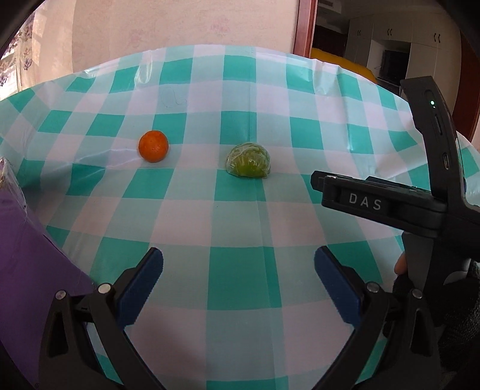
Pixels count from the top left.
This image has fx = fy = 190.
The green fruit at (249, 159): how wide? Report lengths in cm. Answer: 5.4 cm.
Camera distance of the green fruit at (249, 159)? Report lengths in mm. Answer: 215 mm.
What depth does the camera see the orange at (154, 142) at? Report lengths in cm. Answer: 22.1 cm.
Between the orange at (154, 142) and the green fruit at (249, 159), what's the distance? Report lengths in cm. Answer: 12.8 cm.
